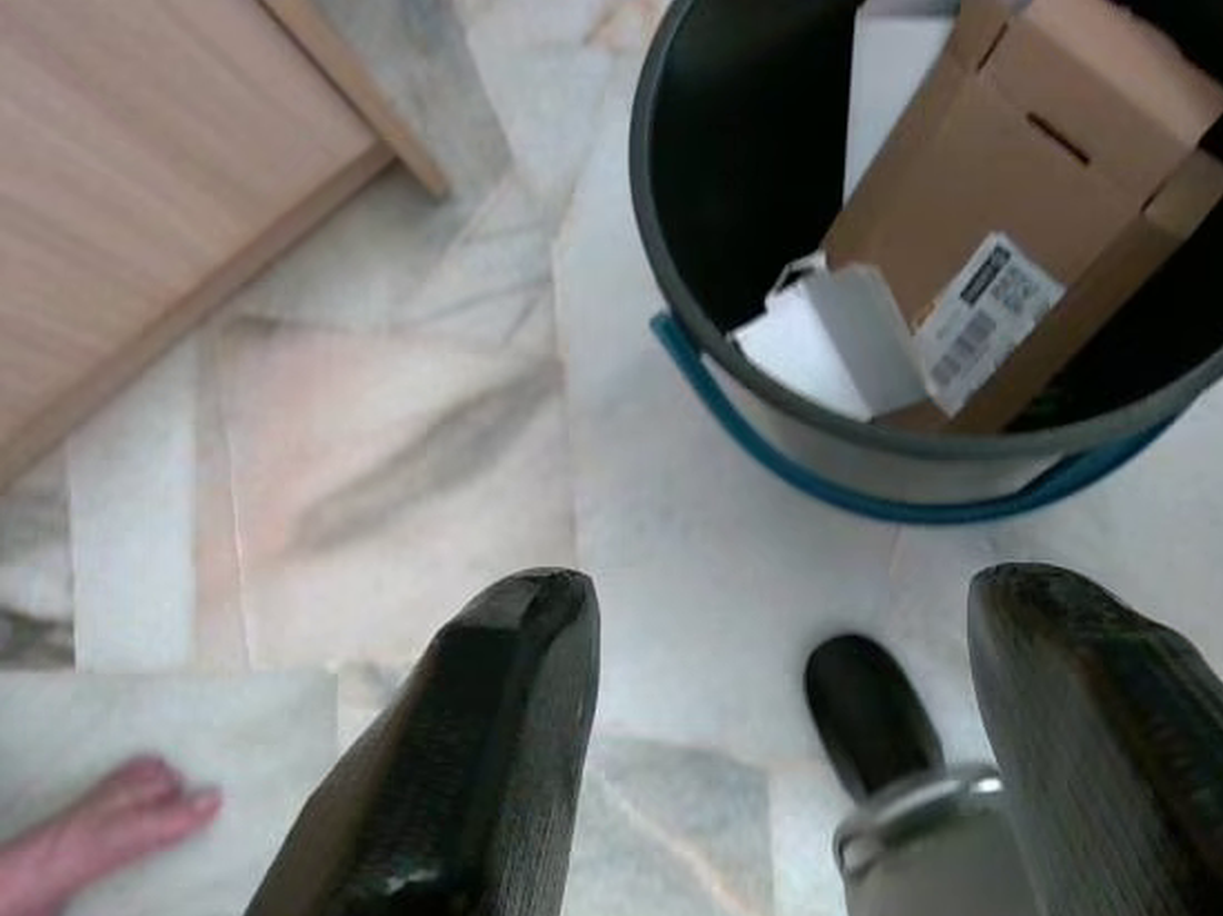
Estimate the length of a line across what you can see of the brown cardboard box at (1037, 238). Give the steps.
Physical size ≈ 15.3 cm
Edges: (901, 119), (1117, 308)
Size in pixels = √((1117 - 901)² + (308 - 119)²) = 287 px
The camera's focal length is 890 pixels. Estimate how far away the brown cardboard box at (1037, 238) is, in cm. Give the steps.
Distance = focal length × physical size / size in pixels = 890 × 15.3 / 287 = 47.4 cm
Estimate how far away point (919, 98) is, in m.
0.471
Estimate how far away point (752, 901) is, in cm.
59.9
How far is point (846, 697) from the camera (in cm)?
58.5
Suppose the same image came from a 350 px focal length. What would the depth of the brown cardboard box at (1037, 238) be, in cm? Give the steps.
Distance = focal length × physical size / size in pixels = 350 × 15.3 / 287 = 18.7 cm
